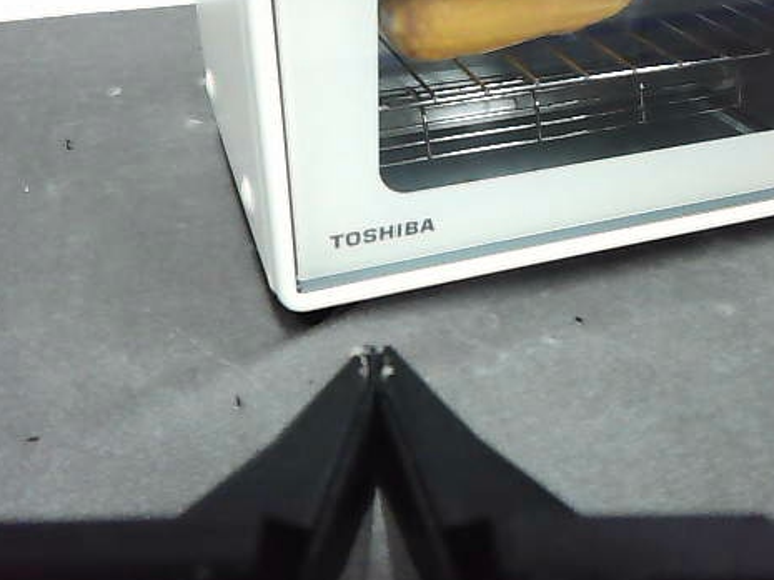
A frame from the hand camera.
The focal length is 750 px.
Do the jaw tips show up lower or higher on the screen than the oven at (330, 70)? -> lower
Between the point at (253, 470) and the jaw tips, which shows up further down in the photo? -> the point at (253, 470)
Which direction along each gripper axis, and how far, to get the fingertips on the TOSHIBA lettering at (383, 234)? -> right by 0.2 centimeters / down by 3.7 centimeters / forward by 16.8 centimeters
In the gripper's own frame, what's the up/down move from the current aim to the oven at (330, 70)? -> up by 3.0 centimeters
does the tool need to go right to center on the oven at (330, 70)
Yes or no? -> no
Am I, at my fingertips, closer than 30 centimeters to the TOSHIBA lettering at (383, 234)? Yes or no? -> yes
